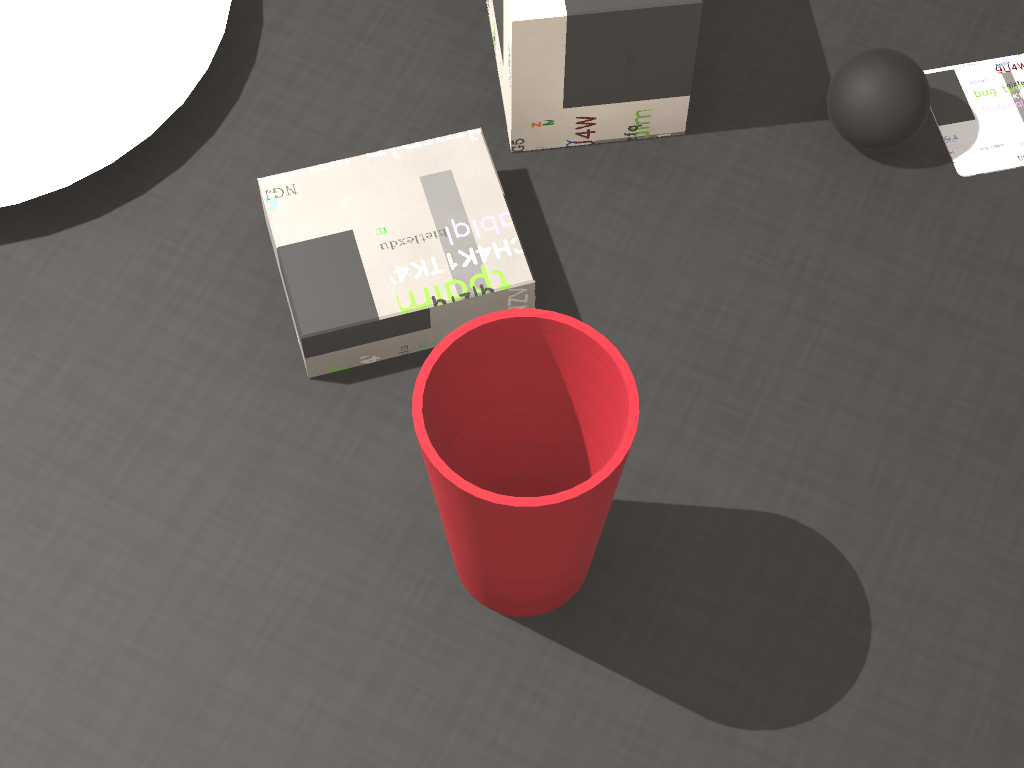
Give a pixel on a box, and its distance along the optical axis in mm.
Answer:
(394, 249), 659 mm

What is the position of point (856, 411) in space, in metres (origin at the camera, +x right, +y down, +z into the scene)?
(0.125, 0.010, 0.659)

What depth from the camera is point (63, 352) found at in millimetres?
670

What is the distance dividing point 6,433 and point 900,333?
33.0cm

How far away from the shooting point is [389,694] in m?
0.605

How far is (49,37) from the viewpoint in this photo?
2.429 feet

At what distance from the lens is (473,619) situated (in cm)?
61.8

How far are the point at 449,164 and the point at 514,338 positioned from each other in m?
0.136

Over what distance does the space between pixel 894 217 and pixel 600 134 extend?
11.9 cm

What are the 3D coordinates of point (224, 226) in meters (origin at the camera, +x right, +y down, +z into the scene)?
(-0.111, -0.061, 0.699)

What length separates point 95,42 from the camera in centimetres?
73.9

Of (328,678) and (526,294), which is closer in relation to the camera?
(328,678)

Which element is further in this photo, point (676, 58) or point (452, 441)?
point (676, 58)

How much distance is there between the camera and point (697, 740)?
59.7 centimetres

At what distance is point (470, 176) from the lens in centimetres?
67.5

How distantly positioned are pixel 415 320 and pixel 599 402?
10.7 cm

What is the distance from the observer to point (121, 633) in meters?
0.615

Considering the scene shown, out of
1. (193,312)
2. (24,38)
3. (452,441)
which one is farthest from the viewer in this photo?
(24,38)
